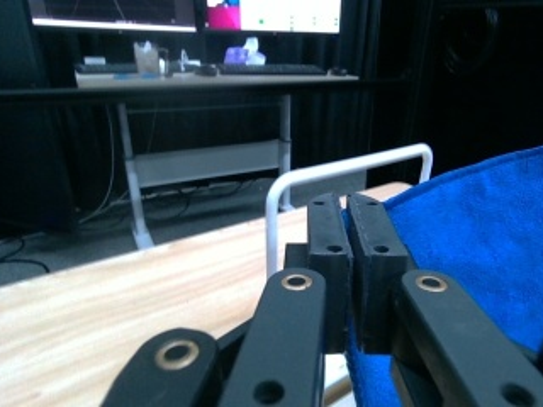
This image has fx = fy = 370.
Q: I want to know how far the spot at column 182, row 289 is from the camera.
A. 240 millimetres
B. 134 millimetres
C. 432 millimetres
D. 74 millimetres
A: C
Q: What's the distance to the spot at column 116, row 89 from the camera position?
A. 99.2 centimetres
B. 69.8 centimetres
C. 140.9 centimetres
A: A
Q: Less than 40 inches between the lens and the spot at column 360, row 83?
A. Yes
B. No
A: B
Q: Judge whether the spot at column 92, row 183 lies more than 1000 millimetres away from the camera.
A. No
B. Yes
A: B
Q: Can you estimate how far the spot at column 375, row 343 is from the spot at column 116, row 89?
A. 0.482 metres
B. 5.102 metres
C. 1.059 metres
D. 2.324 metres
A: C
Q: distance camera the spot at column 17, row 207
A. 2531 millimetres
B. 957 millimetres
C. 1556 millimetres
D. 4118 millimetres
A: C
